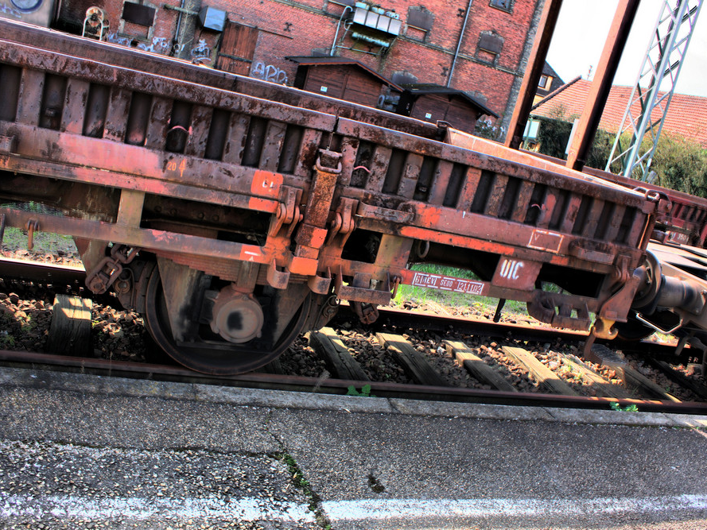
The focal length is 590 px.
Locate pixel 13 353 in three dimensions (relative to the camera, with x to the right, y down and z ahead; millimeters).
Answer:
(-2292, 600, 3936)

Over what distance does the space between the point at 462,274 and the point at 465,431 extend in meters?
6.20

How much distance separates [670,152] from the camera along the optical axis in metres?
33.2

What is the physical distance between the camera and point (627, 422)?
5108mm

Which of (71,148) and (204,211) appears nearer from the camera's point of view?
(71,148)

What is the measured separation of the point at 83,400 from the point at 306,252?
164cm

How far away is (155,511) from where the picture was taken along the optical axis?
108 inches

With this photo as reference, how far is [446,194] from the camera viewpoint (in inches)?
173

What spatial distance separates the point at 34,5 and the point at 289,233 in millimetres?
21397

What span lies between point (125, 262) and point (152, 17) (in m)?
22.4

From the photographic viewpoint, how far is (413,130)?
5368 mm

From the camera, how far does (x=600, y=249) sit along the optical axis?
491cm

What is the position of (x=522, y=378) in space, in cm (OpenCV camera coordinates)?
(180, 121, 626)

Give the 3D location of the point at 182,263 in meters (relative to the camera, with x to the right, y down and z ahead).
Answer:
(-1.18, -0.01, 4.05)

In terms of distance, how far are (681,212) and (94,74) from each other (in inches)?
482

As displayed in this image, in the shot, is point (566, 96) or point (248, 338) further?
point (566, 96)

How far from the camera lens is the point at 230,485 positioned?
3062mm

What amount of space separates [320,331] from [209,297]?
5.99 ft

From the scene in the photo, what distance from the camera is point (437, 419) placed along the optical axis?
434 cm

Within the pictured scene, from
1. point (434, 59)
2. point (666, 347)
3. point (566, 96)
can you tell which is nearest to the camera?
point (666, 347)

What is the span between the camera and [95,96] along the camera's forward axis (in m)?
3.48

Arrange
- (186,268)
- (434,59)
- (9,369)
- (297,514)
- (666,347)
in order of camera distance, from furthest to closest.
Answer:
(434,59) > (666,347) > (186,268) > (9,369) > (297,514)

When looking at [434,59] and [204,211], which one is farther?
[434,59]
